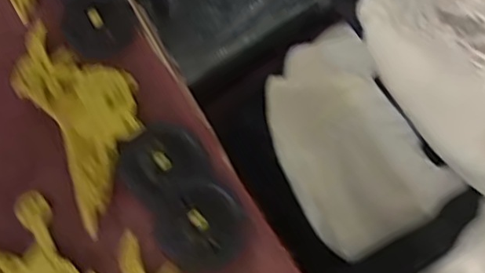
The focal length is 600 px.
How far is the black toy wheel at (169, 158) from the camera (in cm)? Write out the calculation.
Edge pixels: (120, 179), (197, 139)
Actual span ≈ 3.9 cm
Apparent span = √((197 − 120)² + (179 − 139)²) = 87 px
Distance from the camera = focal length × actual span / apparent span = 600 × 3.9 / 87 = 26.9 cm
